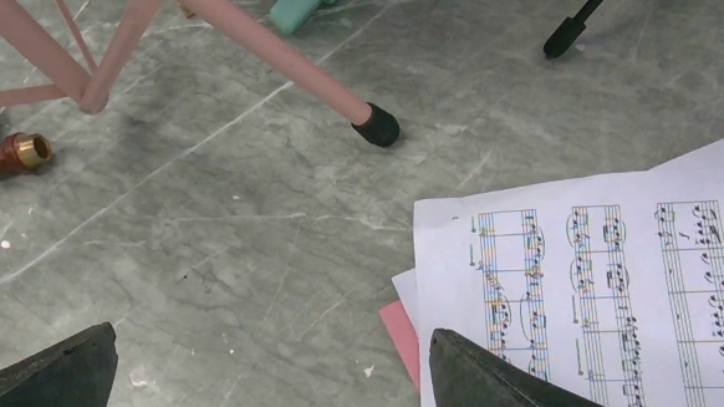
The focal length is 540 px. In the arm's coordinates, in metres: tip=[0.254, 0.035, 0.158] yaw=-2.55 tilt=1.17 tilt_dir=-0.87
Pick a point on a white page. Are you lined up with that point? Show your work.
White page: pixel (666, 387)
Spot straight below the gripper: (352, 385)
Gap right in the picture: about 0.148 m
Gap up in the picture: about -0.006 m
Picture right, in the arm's axes = (cos(yaw), sin(yaw)) = (cos(-2.55), sin(-2.55)) = (-0.830, -0.558)
Picture up, in the arm's axes = (-sin(yaw), cos(yaw)) = (0.558, -0.830)
Move = gap right * picture right + gap up * picture up = 0.148 * (-0.830, -0.558) + (-0.006) * (0.558, -0.830) = (-0.126, -0.078) m
Goal = tip + move = (0.254, 0.035) + (-0.126, -0.078) = (0.128, -0.043) m
Length of the move = sqrt((-0.126)^2 + (-0.078)^2) = 0.148 m
Lined up (within 0.02 m)? 0.148 >= 0.02, so no
